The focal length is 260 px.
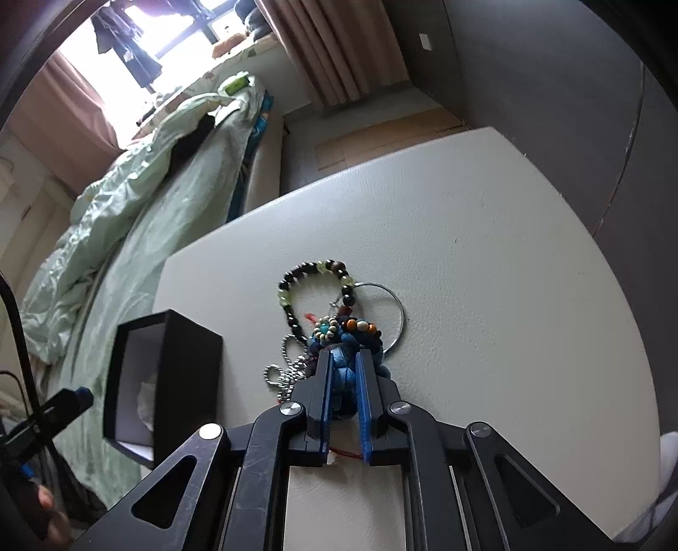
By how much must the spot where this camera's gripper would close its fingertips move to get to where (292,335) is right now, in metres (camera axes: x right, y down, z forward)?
(-0.035, -0.008, 0.041)

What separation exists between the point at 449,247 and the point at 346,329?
88 millimetres

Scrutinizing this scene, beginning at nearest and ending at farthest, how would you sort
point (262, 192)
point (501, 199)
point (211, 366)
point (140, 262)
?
1. point (501, 199)
2. point (211, 366)
3. point (140, 262)
4. point (262, 192)

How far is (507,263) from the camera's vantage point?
0.134 meters

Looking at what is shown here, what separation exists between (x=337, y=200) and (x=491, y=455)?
0.210 metres

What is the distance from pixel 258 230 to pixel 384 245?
5.09 inches

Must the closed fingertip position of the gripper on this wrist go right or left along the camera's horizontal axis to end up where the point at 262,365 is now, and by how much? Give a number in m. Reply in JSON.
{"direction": "left", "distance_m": 0.057}

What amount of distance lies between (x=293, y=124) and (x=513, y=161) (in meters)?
1.581

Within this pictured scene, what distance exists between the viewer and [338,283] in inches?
6.95

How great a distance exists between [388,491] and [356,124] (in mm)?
1361

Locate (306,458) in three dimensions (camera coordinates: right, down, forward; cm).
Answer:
(-1.0, 4.6, 6.1)

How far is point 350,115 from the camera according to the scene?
116.7 centimetres

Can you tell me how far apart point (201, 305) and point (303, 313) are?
0.117 meters

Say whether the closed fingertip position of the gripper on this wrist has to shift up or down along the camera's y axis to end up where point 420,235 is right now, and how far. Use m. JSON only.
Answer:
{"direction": "up", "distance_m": 0.075}

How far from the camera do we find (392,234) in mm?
177

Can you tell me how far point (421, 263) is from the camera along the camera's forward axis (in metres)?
0.159

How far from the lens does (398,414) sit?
69 mm

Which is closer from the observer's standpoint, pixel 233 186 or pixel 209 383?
pixel 209 383

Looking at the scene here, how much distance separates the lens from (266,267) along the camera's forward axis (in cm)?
21.0

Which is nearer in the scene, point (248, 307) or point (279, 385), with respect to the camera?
point (279, 385)

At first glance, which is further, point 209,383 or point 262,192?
point 262,192

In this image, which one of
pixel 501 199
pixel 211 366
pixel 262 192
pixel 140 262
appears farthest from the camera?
pixel 262 192

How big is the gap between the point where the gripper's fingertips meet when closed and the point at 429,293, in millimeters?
65

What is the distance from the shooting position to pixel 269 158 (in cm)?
84.2

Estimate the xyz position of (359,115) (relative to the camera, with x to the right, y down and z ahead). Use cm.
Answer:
(8.6, -92.3, 113.7)

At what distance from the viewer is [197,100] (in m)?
0.502

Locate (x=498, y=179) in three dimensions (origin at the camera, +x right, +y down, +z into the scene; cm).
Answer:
(12.1, -8.7, 16.1)
